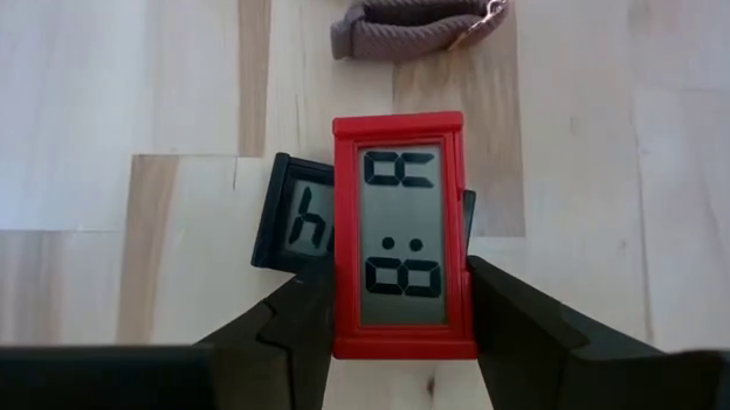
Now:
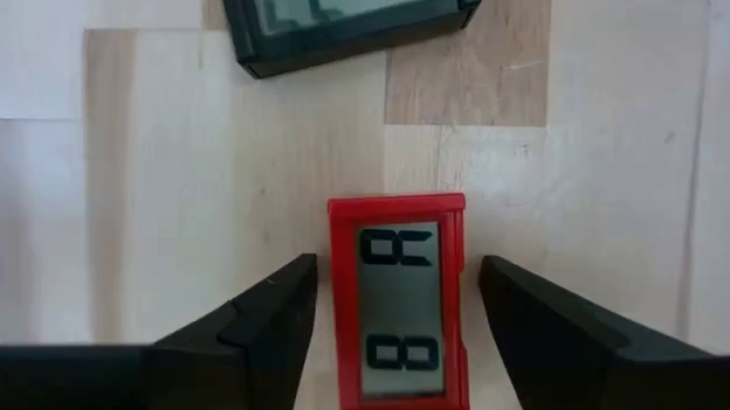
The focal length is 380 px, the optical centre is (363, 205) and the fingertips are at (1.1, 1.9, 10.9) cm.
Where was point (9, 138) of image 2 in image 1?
[58, 245]
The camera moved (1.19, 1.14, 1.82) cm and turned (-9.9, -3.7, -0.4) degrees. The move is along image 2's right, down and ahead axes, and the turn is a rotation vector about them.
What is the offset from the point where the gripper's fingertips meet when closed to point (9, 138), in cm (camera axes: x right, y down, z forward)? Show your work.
Match in image 1: (58, 245)
Lens distortion: small
Without the rotation = (58, 245) rotated by (9.9, 3.7, 0.4) degrees = (97, 177)
Disparity in x = 97 − 9 = 88 px
Pixels from centre = 97 − 363 = -266 px
Depth = (focal length × move right − pixels from centre × move ahead) / disparity = (380 × 1.19 − (-266) × 1.82) / 88 = (452.2 − (-484.12)) / 88 = 936.32 / 88 = 10.6 cm
Right of the camera = (x − centre x) × depth / focal length = (9 − 363) × 10.6 / 380 = -9.9 cm
Down from the camera = (y − centre y) × depth / focal length = (138 − 205) × 10.6 / 380 = -1.9 cm
From the fingertips = (right, down, depth) − fingertips = (-9.9, -1.9, 10.6) − (1.1, 1.9, 10.9) = (-11.0, -3.8, -0.3) cm
If I closed now, would that point be between the fingertips? no
